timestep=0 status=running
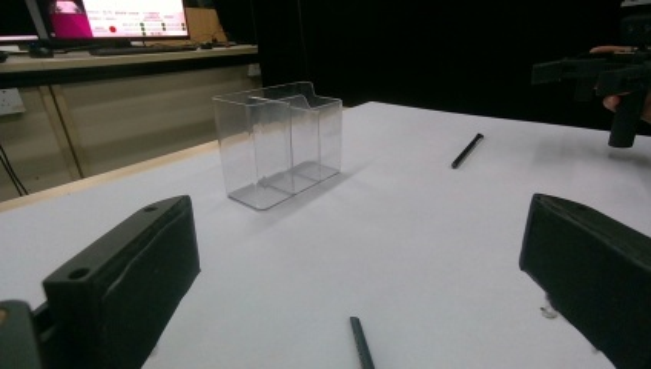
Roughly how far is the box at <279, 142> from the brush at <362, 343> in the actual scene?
7.4 inches
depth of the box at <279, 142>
12.0 inches
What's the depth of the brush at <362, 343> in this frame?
7.0 inches
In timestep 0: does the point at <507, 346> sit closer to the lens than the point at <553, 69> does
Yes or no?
Yes
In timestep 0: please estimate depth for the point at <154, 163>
19.4 inches
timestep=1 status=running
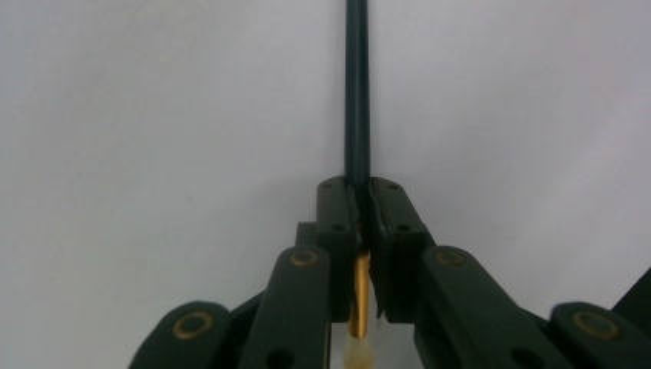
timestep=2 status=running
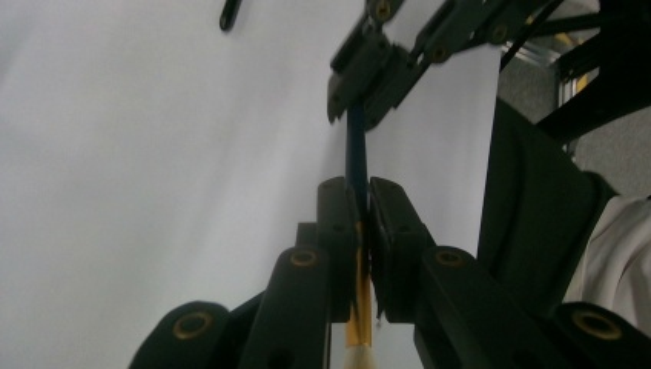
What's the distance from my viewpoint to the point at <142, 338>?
6.4 inches
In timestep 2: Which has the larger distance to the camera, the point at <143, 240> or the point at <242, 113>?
The point at <242, 113>
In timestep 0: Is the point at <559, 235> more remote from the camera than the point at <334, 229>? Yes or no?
No
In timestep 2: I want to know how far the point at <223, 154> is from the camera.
7.6 inches
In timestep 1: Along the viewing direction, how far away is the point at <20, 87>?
4.2 inches
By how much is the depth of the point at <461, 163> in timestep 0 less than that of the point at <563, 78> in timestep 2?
25.6 inches
